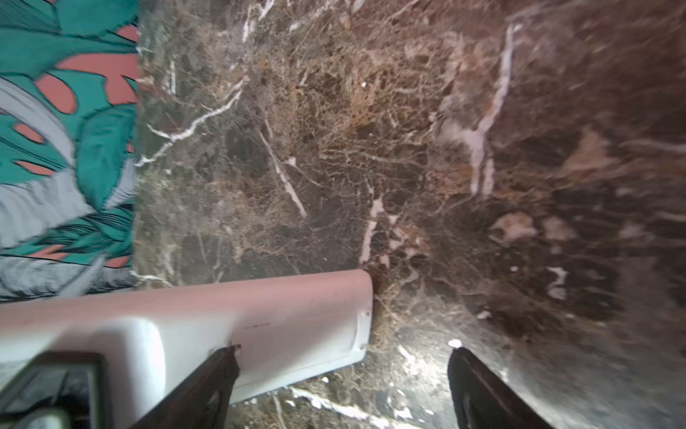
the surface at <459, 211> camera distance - 11.9 centimeters
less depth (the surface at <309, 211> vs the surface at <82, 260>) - the surface at <309, 211>
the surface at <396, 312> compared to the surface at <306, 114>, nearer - the surface at <396, 312>
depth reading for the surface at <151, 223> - 34.4 centimeters
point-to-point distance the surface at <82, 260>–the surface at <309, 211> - 44.5 centimeters
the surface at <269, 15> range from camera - 19.6 centimeters
